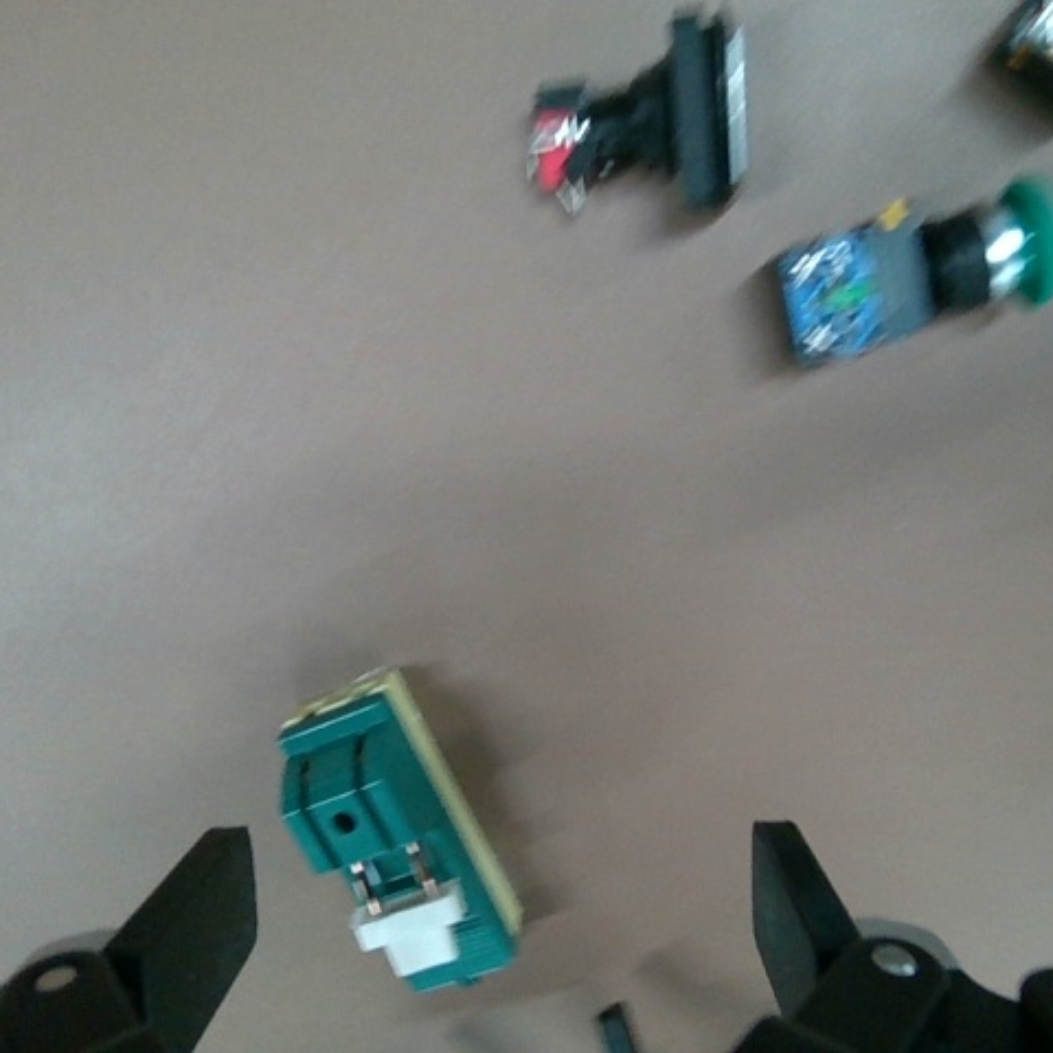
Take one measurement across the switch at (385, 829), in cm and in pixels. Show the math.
Actual span ≈ 12.4 cm
Edge pixels: (318, 701), (466, 985)
Span in the image = √((466 − 318)² + (985 − 701)²) = 320 px
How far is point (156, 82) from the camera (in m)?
0.269
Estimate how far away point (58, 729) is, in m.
0.336
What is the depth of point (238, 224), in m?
0.279
